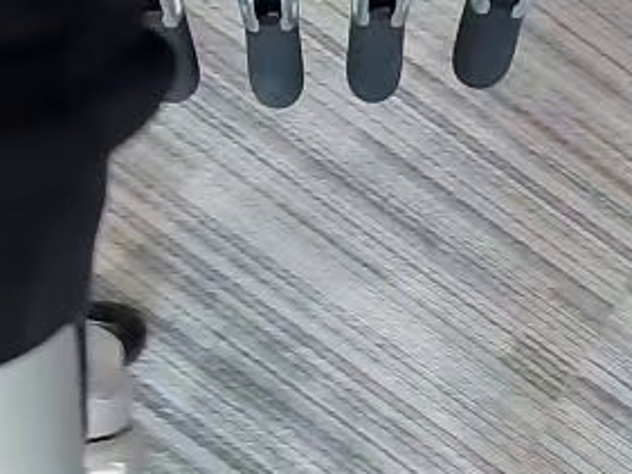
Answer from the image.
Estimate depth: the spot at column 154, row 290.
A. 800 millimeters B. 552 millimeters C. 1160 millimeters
B
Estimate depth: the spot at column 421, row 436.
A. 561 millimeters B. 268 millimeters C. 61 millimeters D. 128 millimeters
A
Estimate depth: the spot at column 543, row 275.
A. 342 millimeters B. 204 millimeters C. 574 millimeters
C
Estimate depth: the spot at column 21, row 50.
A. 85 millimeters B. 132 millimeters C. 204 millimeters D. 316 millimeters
A
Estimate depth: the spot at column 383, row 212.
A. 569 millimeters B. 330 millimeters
A
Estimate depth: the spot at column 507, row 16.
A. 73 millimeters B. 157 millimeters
B
